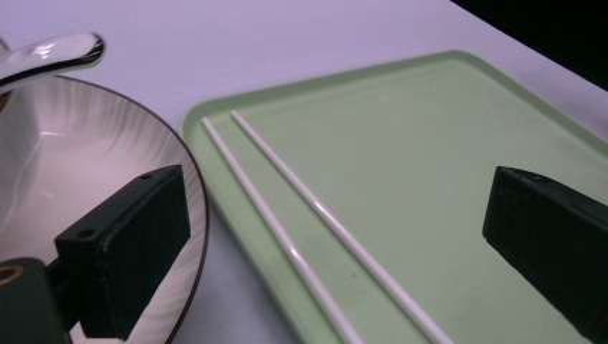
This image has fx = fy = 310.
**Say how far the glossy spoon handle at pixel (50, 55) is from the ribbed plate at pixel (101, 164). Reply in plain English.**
~8.8 cm

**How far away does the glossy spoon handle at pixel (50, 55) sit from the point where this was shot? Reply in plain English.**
Around 8.7 cm.

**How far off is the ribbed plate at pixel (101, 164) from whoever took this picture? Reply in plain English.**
Around 16.3 cm.

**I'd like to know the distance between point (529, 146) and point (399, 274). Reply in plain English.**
About 22.2 cm, straight-line.

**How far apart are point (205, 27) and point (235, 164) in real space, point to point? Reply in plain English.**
Just about 17.5 cm.

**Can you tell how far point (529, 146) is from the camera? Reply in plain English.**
Estimated at 29.7 cm.

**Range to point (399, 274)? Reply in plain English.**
The depth is 17.3 cm.

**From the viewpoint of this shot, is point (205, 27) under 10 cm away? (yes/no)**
No

